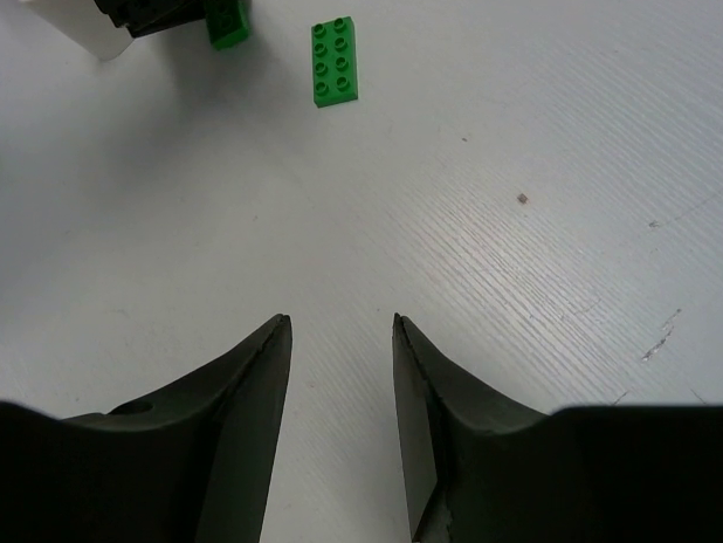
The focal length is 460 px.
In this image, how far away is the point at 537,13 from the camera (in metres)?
0.303

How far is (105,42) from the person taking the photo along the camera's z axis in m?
0.407

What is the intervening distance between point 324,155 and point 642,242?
0.697ft

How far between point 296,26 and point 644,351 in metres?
0.334

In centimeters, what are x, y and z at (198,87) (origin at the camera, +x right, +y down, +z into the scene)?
(-13.6, -15.4, 38.1)

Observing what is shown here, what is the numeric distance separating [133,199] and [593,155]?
34.8 centimetres

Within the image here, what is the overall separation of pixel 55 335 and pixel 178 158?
0.598 feet

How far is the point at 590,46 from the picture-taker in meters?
0.288

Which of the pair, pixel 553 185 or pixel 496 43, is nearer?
pixel 553 185

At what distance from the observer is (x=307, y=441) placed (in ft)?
0.981

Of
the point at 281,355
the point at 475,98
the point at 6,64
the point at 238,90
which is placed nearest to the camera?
the point at 281,355

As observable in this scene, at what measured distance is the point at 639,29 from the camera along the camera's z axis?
28.1 centimetres

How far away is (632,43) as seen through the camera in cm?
28.1

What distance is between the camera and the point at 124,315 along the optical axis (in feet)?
1.191

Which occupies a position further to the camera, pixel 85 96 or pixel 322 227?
pixel 85 96

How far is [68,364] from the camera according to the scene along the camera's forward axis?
1.222ft

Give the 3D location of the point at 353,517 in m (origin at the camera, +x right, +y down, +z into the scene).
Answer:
(-0.005, 0.153, 0.281)

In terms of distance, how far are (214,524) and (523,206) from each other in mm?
257

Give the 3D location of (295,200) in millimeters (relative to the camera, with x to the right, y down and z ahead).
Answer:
(-48, -51, 334)

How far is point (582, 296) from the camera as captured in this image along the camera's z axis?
10.41 inches

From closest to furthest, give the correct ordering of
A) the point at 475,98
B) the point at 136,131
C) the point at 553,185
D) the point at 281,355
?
the point at 281,355, the point at 553,185, the point at 475,98, the point at 136,131

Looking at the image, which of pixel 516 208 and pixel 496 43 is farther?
pixel 496 43

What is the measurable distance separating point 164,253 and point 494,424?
345mm
